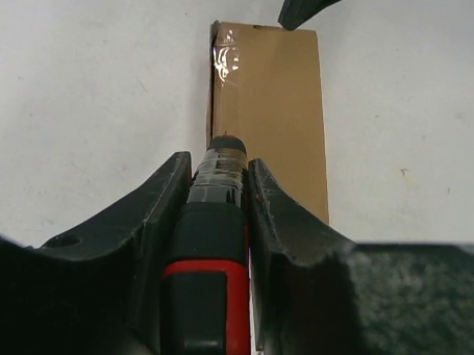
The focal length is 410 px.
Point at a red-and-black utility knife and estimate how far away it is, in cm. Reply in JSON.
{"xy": [205, 327], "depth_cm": 7.1}
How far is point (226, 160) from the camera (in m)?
0.135
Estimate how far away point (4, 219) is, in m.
0.335
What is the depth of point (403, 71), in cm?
44.5
